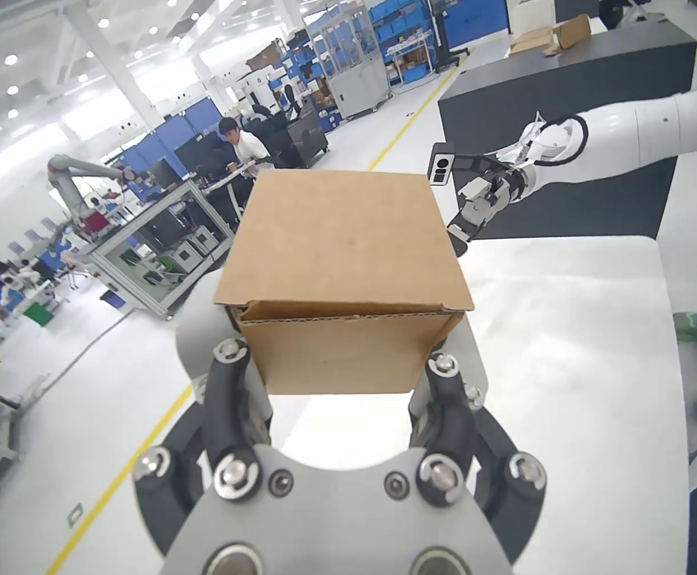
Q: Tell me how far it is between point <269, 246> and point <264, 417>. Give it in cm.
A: About 6.2 centimetres.
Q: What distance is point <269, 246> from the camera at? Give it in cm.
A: About 10.2 centimetres.
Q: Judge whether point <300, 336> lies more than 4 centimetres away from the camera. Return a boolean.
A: True
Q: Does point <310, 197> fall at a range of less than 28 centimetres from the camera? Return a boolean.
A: True
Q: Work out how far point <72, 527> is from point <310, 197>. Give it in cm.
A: About 256.4 centimetres.
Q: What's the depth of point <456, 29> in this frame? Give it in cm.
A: About 514.0 centimetres.
